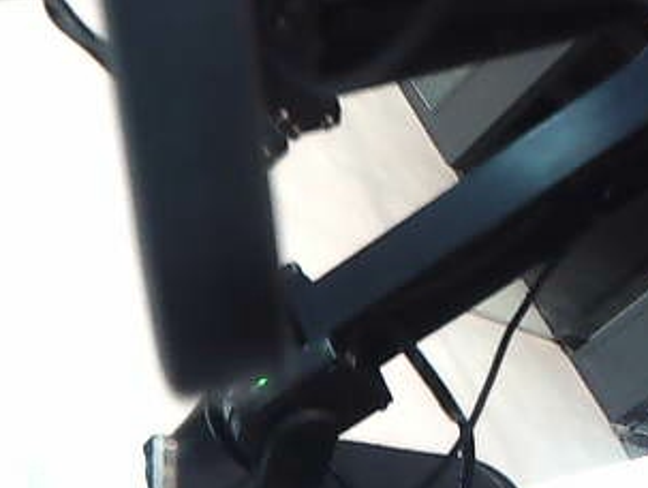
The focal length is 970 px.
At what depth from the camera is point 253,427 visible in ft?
1.47

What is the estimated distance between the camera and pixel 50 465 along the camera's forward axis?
0.49m

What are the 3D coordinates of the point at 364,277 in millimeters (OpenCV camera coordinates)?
(19, 15, 448)

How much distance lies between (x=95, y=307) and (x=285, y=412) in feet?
4.81

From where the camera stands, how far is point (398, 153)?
12.323 feet

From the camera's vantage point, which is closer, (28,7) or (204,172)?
(204,172)

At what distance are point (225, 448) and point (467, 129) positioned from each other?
357.7 cm

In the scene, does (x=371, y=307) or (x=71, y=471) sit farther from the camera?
(x=71, y=471)

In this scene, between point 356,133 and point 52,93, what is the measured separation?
1.48 m

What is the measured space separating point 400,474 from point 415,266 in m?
0.29

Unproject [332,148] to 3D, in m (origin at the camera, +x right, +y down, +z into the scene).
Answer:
(0.028, -0.322, 3.305)

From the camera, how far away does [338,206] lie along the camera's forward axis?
9.813 feet

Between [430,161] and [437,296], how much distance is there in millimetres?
3531

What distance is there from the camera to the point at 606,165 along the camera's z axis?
0.42 m

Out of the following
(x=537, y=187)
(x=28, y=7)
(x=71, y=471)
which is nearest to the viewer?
(x=537, y=187)

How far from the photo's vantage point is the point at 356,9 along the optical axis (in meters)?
0.32

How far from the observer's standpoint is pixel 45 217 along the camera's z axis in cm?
194.3

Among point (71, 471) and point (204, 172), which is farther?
point (71, 471)

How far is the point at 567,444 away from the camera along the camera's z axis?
116.82 inches

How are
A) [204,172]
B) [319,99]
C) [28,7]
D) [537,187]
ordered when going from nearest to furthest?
[204,172] < [319,99] < [537,187] < [28,7]

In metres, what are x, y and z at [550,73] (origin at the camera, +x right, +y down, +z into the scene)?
(0.852, -0.641, 3.772)

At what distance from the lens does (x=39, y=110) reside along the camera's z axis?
2.22m

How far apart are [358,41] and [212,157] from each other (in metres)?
0.27
